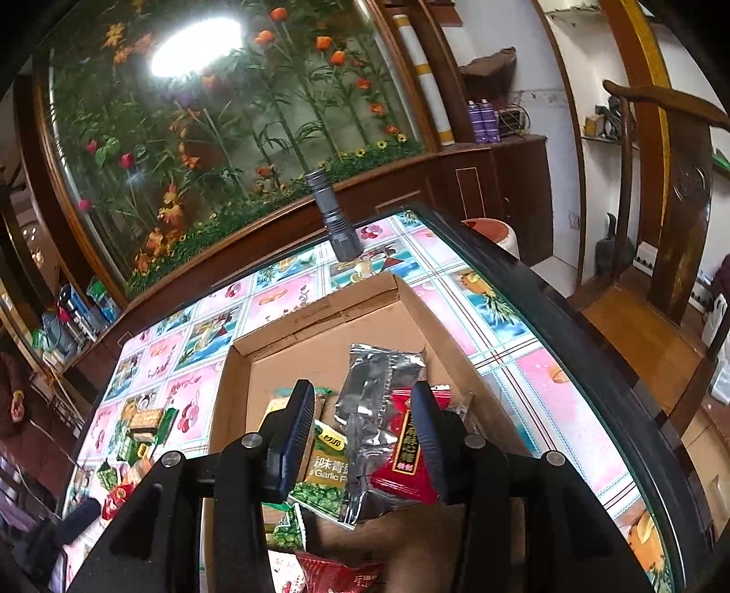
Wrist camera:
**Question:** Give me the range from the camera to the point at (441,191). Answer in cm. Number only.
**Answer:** 122.4

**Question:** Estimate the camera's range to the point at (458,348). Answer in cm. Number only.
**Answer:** 18.7

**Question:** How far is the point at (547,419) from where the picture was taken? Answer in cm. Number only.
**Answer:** 15.2

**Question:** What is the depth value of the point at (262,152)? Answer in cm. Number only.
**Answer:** 105.0

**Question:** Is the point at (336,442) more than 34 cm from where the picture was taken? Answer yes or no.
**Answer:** No

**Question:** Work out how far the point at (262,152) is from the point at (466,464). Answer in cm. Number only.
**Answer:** 133.7

